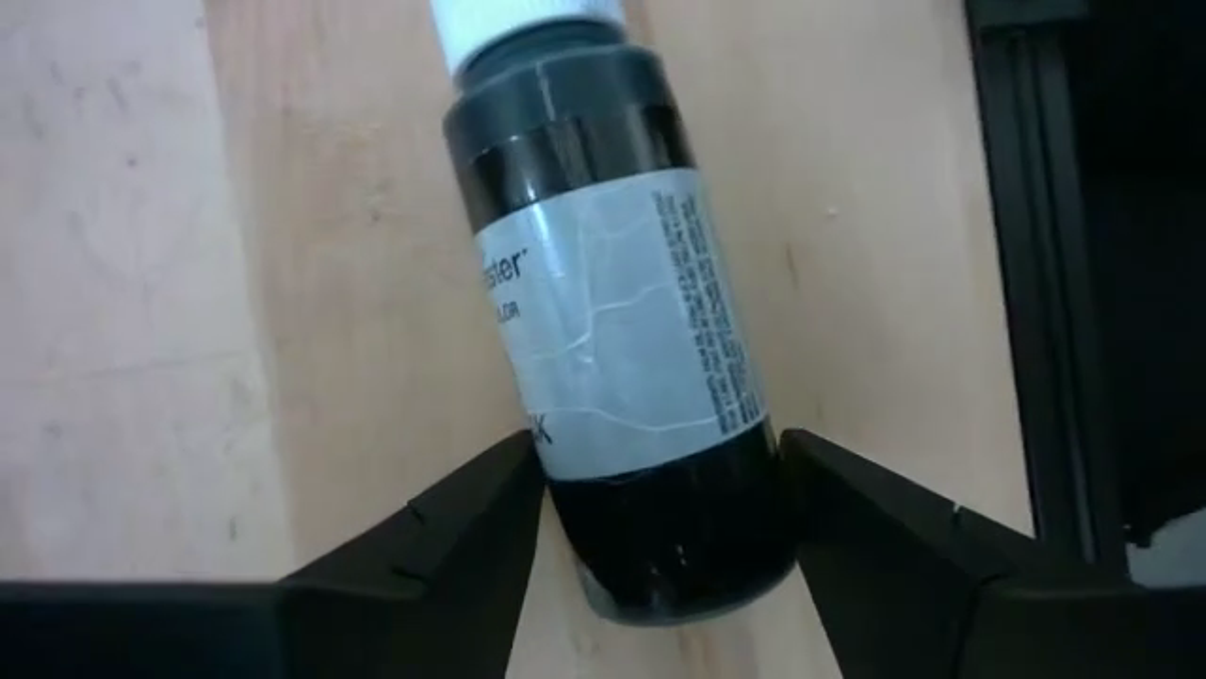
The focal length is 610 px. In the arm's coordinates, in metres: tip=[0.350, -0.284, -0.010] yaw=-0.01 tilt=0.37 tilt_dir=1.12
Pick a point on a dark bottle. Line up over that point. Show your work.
Dark bottle: at (603, 321)
Going straight down, the gripper lands at: (664, 451)
Offset right in the image: about -0.014 m
Offset up in the image: about 0.023 m
Image right, in the arm's axes = (cos(yaw), sin(yaw)) = (cos(-0.01), sin(-0.01)) = (1.000, -0.010)
Image up, in the arm's axes = (-sin(yaw), cos(yaw)) = (0.010, 1.000)
Move = offset right * image right + offset up * image up = -0.014 * (1.000, -0.010) + 0.023 * (0.010, 1.000) = (-0.014, 0.023) m
New position = tip + move = (0.350, -0.284) + (-0.014, 0.023) = (0.336, -0.261) m
Distance to move = sqrt((-0.014)^2 + 0.023^2) = 0.027 m
Lined up to begin with (within 0.02 m)? 0.027 >= 0.02, so no
